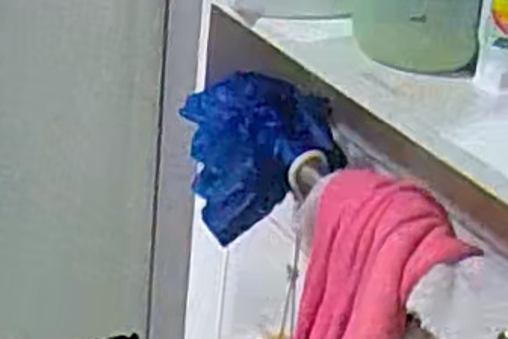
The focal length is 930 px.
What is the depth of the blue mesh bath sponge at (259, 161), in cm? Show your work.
Endpoints: (192, 191), (324, 100)
Real span ≈ 9.9 cm
Span in the image = √((324 − 192)² + (191 − 100)²) = 160 px
Distance = focal length × real span ÷ span in the image = 930 × 9.9 ÷ 160 = 57.5 cm
